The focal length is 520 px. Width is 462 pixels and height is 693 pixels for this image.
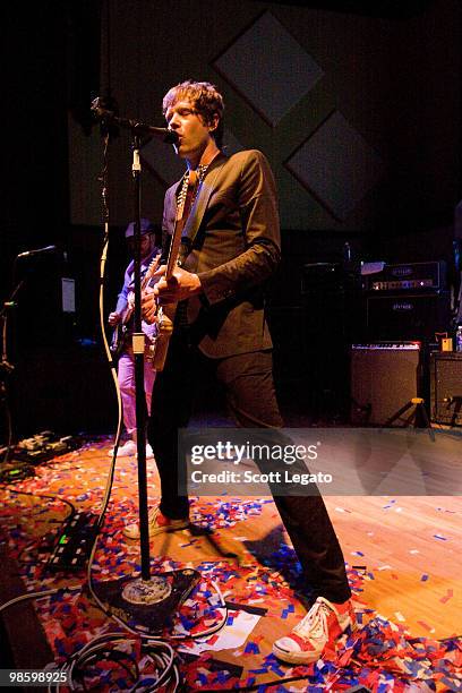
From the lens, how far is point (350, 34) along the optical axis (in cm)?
695

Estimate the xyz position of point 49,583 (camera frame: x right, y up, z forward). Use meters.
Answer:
(-0.70, -0.92, 2.02)

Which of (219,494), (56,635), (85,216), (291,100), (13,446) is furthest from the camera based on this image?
(291,100)

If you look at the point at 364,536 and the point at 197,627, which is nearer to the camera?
the point at 197,627

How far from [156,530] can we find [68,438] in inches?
93.7

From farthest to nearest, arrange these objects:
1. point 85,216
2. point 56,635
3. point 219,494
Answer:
point 85,216
point 219,494
point 56,635

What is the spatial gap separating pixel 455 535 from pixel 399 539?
27 centimetres

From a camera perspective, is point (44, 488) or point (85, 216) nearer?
point (44, 488)

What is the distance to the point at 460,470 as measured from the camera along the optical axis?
3.46 meters

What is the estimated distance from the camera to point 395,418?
4.70m

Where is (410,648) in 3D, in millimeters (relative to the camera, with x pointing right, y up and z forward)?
(524, -881, 1528)

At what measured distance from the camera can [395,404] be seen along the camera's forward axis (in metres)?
4.74

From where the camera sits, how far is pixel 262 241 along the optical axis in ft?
5.58

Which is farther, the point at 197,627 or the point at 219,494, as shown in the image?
the point at 219,494

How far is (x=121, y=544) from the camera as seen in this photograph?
7.86 feet

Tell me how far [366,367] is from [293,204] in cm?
267

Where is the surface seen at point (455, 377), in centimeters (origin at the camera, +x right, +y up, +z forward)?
(187, -26, 435)

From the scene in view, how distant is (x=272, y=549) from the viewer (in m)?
2.29

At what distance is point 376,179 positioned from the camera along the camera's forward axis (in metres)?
7.02

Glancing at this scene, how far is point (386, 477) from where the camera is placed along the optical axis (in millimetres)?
3365

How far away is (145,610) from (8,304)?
2539 mm

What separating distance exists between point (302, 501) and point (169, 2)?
6.51m

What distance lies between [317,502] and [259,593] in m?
0.56
